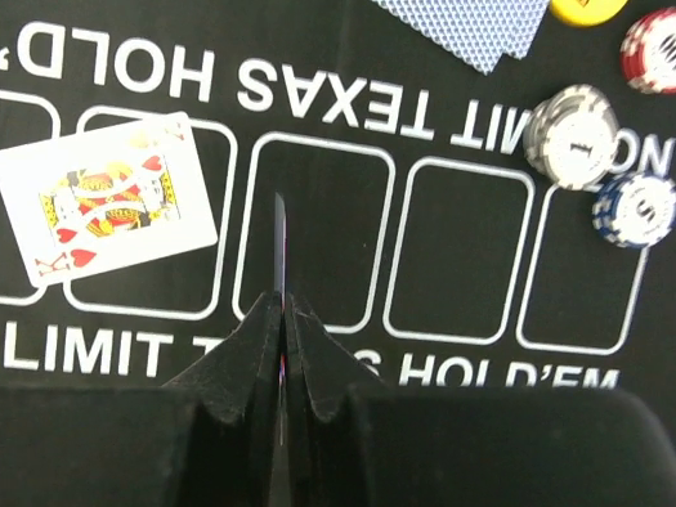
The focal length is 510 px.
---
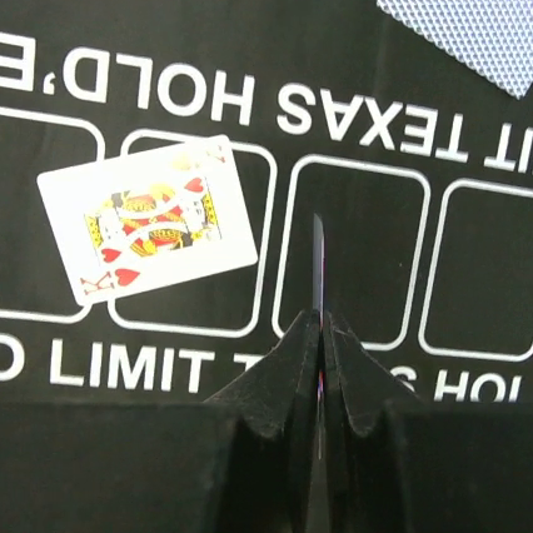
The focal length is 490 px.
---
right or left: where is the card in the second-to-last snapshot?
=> left
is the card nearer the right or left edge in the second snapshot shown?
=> left
